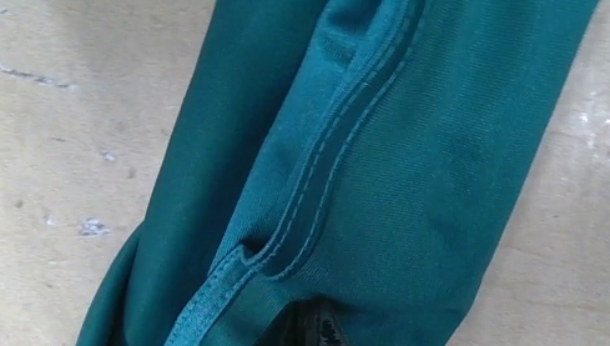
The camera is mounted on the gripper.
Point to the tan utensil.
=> Not in frame
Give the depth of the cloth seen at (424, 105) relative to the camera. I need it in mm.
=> 126 mm
